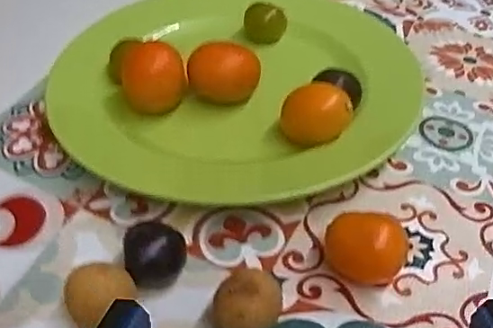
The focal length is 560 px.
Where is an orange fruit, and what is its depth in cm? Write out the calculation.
Location: (224, 71)
Edge pixels: (186, 72), (260, 72)
Apparent size = 260 − 186 = 74 px
True size ≈ 4.1 cm
Depth = focal length × true size ÷ apparent size = 560 × 4.1 ÷ 74 = 31.0 cm
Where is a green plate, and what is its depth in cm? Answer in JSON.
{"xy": [219, 156], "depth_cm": 28.0}
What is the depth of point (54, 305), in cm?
21.3
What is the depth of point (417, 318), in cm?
22.3
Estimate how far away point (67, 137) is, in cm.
26.1
